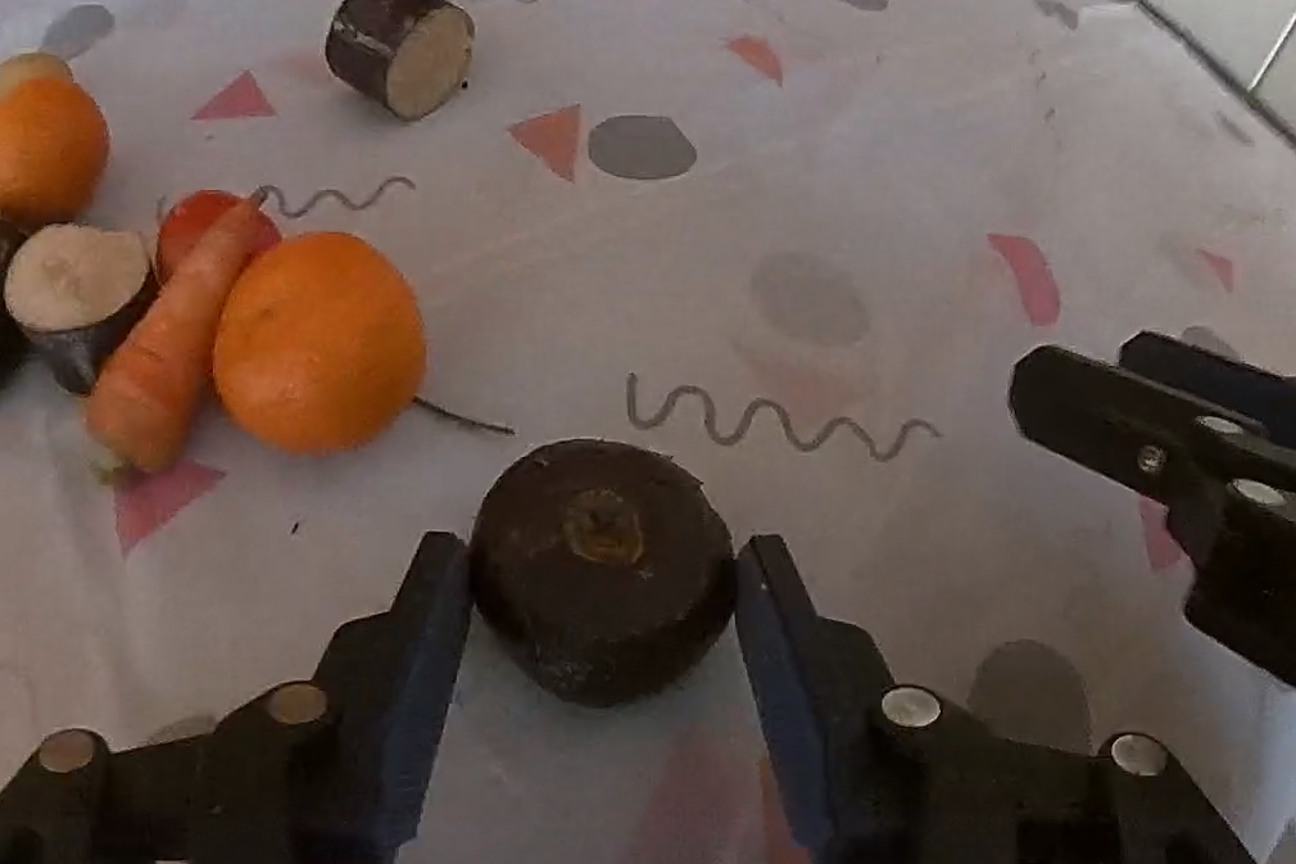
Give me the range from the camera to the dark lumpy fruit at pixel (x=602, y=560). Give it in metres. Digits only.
0.107
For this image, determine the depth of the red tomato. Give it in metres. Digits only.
0.148
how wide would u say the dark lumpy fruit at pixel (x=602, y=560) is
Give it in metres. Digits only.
0.037
